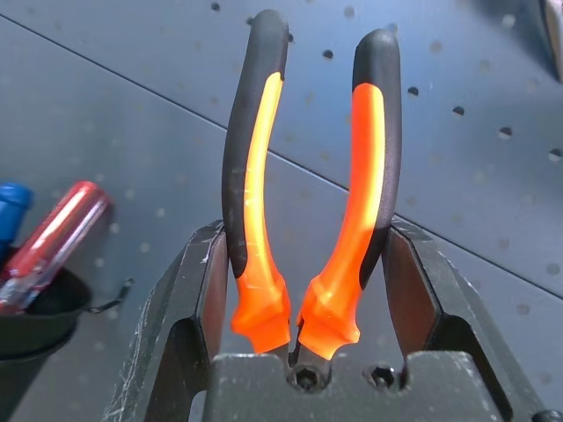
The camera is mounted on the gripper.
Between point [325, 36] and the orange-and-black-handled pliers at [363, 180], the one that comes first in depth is the orange-and-black-handled pliers at [363, 180].
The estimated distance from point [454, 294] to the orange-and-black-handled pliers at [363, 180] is 0.04 meters.
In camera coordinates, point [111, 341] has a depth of 0.22 meters.
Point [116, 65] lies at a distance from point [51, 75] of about 0.05 meters.
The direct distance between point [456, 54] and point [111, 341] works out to 0.26 meters.
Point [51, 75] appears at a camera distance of 0.23 meters.
